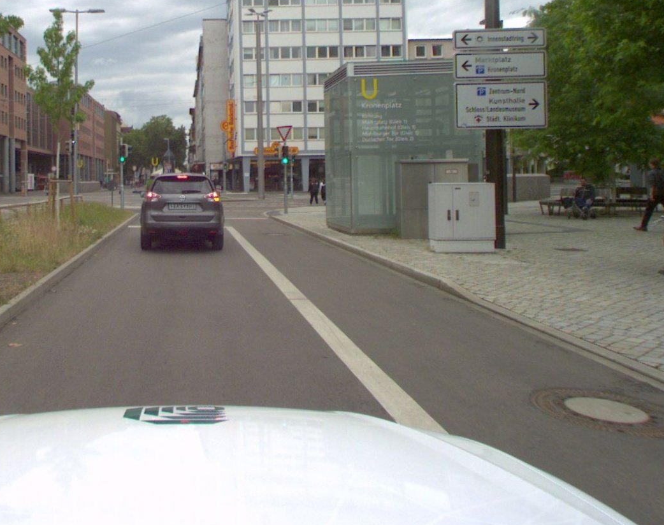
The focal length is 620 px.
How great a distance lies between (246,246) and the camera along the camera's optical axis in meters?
14.5

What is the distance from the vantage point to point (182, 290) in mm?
8437

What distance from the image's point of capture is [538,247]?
587 inches

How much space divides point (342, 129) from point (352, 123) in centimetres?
75

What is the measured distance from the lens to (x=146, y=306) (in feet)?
23.9

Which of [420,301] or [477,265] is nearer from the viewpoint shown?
[420,301]

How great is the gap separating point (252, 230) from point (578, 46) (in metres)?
10.9

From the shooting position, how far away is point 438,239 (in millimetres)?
12928

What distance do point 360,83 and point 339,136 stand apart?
153 cm

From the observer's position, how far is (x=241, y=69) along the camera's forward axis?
6253 cm

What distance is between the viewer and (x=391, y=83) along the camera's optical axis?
16250 mm

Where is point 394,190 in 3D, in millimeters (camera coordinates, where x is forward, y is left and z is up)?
(16589, -1430, 1827)

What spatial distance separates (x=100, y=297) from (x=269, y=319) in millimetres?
2341

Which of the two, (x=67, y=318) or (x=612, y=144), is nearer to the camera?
(x=67, y=318)

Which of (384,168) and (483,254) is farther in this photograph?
(384,168)

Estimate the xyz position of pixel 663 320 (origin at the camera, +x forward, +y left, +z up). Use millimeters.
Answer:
(7536, -3175, -500)

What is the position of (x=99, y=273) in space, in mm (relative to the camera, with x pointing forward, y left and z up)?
(9627, 3780, -235)

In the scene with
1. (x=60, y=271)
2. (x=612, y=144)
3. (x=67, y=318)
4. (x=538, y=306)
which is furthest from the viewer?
(x=612, y=144)

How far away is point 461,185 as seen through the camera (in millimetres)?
12932

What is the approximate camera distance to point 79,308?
7.08m

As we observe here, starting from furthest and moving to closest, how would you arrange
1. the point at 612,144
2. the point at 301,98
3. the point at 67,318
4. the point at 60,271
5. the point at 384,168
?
the point at 301,98 > the point at 612,144 > the point at 384,168 > the point at 60,271 > the point at 67,318

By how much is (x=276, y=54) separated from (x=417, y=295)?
209 feet

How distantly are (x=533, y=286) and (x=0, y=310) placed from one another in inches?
268
